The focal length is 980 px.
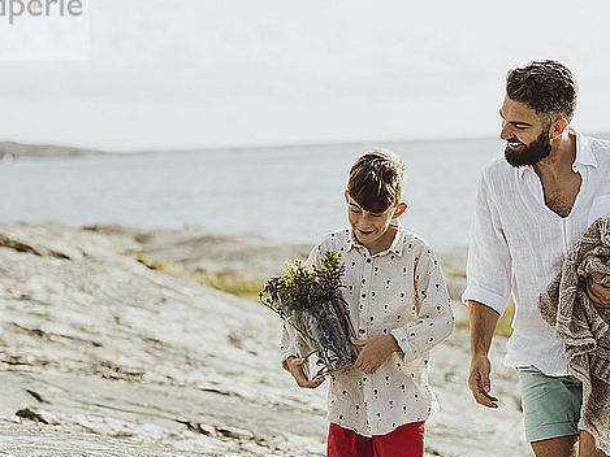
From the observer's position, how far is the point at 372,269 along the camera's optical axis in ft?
14.3

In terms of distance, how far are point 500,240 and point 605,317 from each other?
2.16 feet

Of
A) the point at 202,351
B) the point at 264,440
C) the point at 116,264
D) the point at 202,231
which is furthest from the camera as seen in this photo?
the point at 202,231

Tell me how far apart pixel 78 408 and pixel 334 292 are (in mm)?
2849

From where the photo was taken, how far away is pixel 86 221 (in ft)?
177

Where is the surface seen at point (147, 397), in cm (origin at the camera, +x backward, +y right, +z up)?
(-702, -113, -122)

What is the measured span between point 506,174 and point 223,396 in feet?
12.1

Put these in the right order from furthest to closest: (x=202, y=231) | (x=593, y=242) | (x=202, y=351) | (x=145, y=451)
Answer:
(x=202, y=231) → (x=202, y=351) → (x=145, y=451) → (x=593, y=242)

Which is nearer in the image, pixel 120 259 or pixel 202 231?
pixel 120 259

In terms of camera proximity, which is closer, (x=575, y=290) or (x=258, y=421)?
(x=575, y=290)

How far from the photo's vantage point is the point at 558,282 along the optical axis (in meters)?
4.08

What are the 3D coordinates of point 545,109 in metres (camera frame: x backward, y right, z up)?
(-4.10, 1.00, 0.49)

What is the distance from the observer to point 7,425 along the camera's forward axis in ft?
18.4

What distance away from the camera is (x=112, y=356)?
7766mm

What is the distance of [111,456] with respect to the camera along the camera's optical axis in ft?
16.1

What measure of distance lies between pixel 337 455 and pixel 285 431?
237cm

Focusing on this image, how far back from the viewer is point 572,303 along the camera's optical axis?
396 centimetres

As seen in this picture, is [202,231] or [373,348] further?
[202,231]

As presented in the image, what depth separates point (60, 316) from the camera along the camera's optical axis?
27.2 feet

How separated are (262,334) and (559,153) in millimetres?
5410

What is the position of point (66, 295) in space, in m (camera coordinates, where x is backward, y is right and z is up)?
(-8.81, -2.14, -0.60)

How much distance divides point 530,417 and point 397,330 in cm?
70

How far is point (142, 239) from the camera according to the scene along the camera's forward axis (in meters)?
27.0
